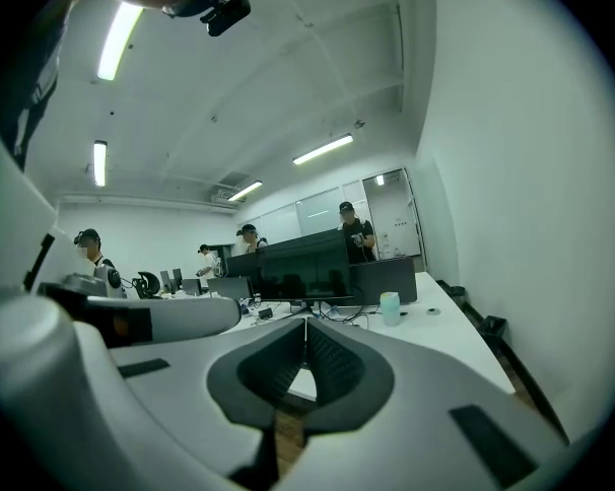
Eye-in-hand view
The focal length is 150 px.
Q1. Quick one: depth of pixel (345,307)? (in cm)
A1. About 85.1 centimetres

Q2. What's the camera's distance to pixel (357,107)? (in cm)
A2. About 225.8 centimetres

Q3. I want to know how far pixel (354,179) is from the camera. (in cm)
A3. About 297.3 centimetres

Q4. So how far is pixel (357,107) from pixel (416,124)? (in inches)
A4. About 45.6 inches

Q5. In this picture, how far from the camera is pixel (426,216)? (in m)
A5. About 2.357 metres

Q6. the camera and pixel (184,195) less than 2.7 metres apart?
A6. No

